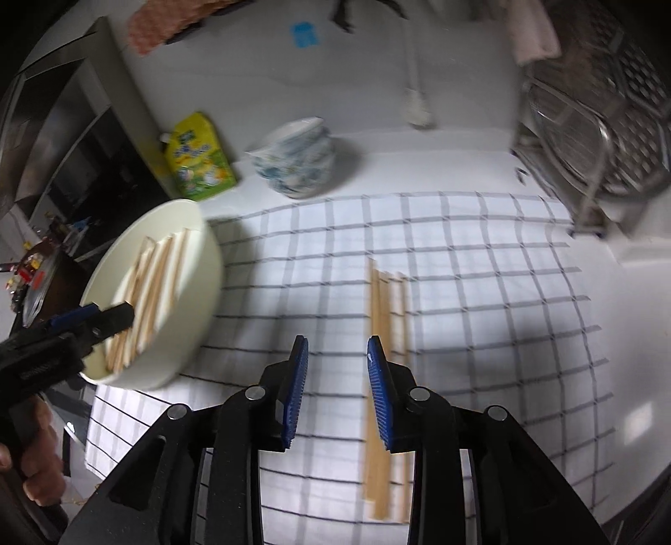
Question: What's the distance from my viewpoint to the spot at pixel (228, 128)?
Answer: 382 mm

Question: How far is the spot at pixel (308, 146) from the spot at pixel (366, 417)?
Answer: 311 mm

Question: I need the depth offset of the spot at pixel (136, 183) relative to the spot at pixel (262, 268), please.
Answer: 65 mm

